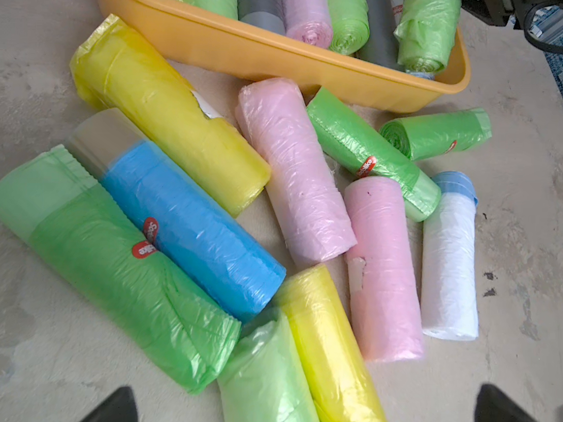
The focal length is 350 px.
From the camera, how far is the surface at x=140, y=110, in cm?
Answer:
About 22.5cm.
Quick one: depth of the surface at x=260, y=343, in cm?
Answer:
Depth: 19.7cm.
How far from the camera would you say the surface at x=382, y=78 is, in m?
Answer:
The camera is 0.281m from the surface at x=382, y=78.
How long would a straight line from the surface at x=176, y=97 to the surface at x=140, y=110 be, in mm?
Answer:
Roughly 23mm.
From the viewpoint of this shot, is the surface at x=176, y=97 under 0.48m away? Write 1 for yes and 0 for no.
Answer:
1
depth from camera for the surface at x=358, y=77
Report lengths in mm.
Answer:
Estimated at 284mm.
